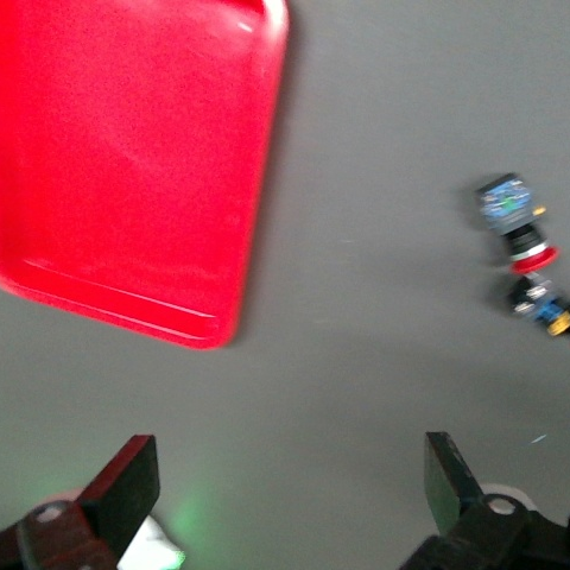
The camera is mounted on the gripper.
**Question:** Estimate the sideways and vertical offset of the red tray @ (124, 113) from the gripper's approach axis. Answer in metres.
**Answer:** Go 0.169 m left and 0.199 m up.

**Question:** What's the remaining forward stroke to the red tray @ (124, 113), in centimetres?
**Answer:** Approx. 26.7 cm.

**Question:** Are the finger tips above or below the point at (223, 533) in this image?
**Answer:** In the image, the finger tips are above the point at (223, 533).

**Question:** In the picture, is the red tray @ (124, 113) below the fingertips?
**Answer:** No.

